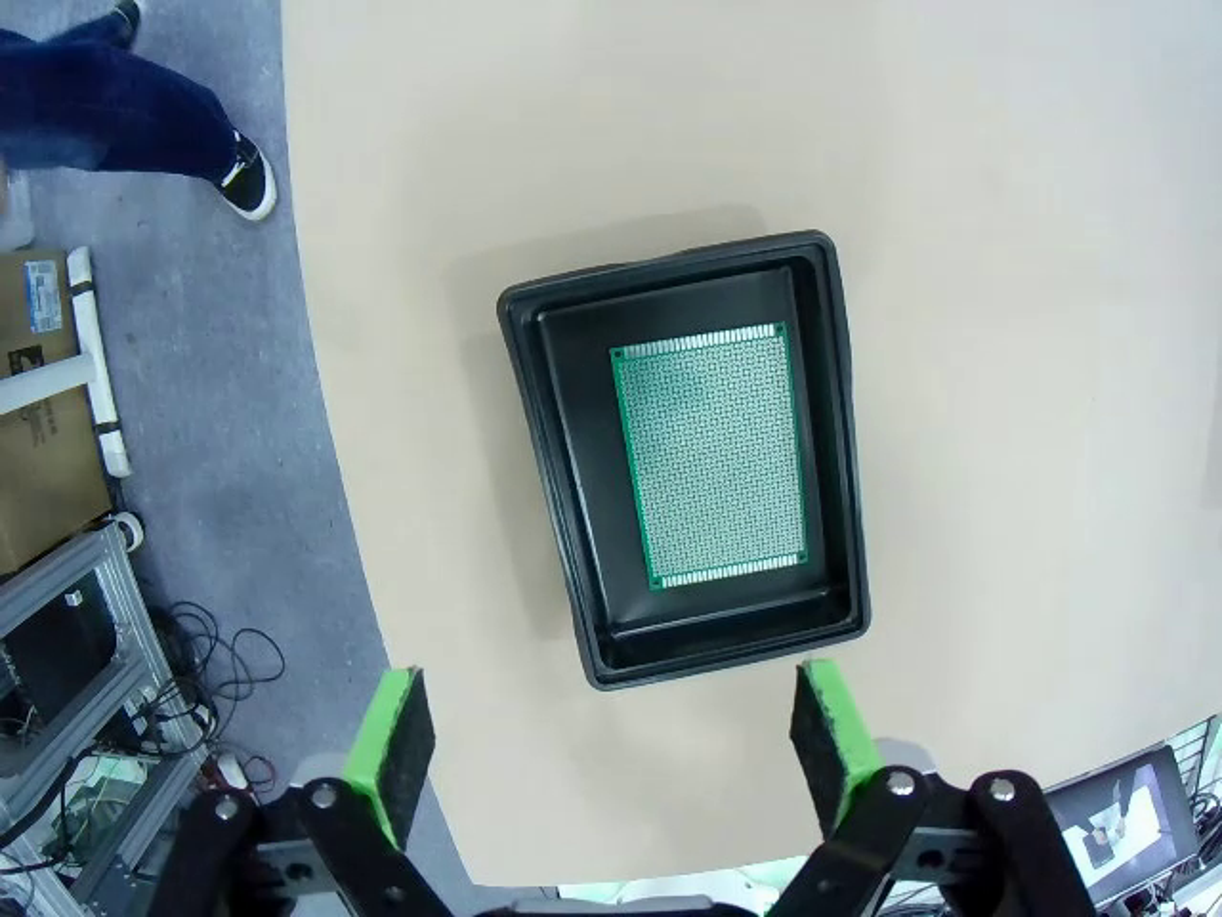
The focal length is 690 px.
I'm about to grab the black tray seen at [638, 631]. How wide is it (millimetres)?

132 millimetres

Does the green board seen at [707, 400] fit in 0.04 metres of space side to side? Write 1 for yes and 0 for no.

0

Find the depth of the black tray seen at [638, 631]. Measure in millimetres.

336 millimetres

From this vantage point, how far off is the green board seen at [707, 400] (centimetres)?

30 centimetres

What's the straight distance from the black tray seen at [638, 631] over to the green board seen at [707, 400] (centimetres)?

12 centimetres

